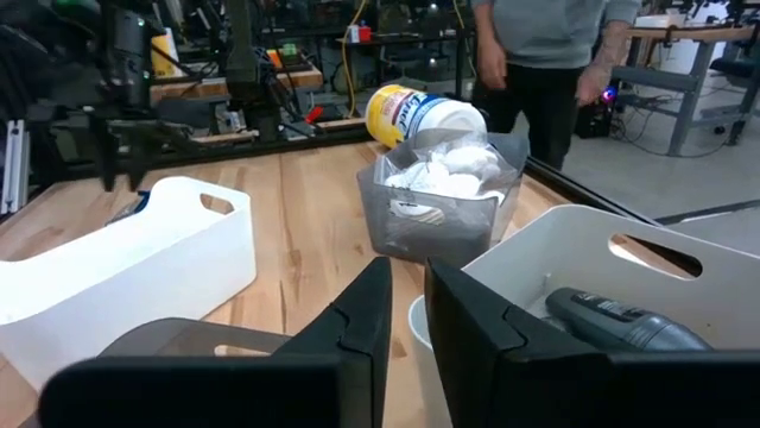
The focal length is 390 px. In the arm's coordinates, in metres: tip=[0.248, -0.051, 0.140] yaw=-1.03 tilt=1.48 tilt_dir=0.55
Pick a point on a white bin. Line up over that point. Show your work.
White bin: at (159, 266)
Where the gripper would land: below the picture
Error right in the picture ≈ -0.178 m
Error up in the picture ≈ 0.143 m
Picture right, in the arm's axes = (cos(yaw), sin(yaw)) = (cos(-1.03), sin(-1.03)) = (0.515, -0.857)
Picture up, in the arm's axes = (-sin(yaw), cos(yaw)) = (0.857, 0.515)
Move = error right · picture right + error up · picture up = -0.178 · (0.515, -0.857) + 0.143 · (0.857, 0.515) = (0.031, 0.226) m
New position = tip + move = (0.248, -0.051) + (0.031, 0.226) = (0.279, 0.175) m
Distance to move = √(0.031² + 0.226²) = 0.228 m
Lined up before moving (within 0.02 m)? 0.228 ≥ 0.02, so no
